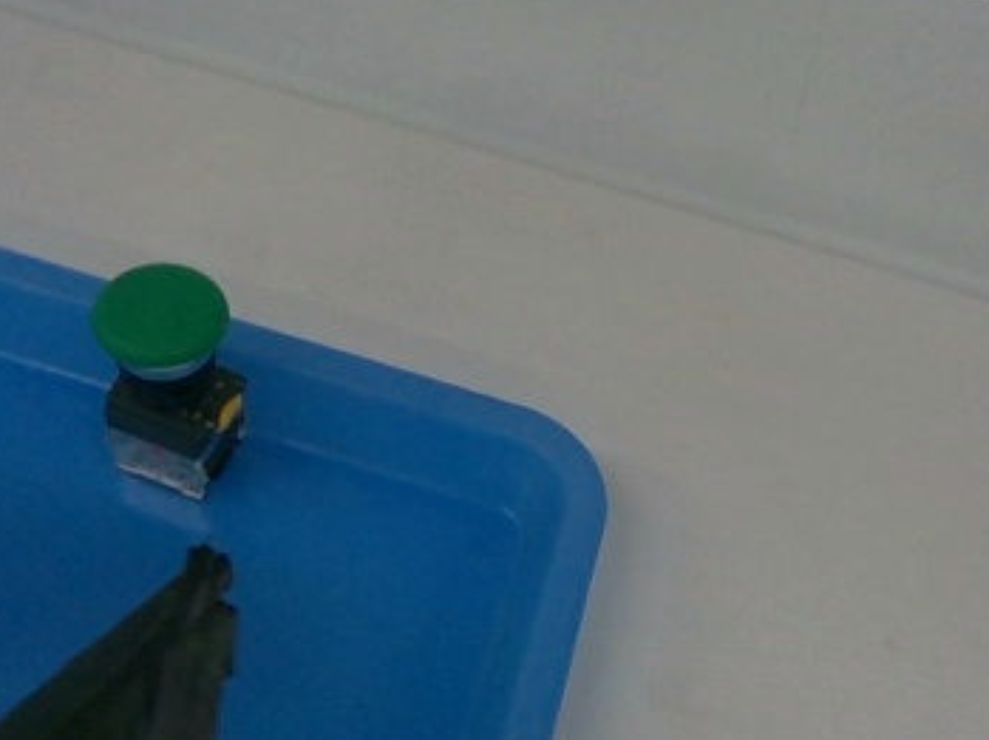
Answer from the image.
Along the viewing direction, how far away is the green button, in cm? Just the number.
31.8
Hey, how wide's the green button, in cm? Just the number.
3.7
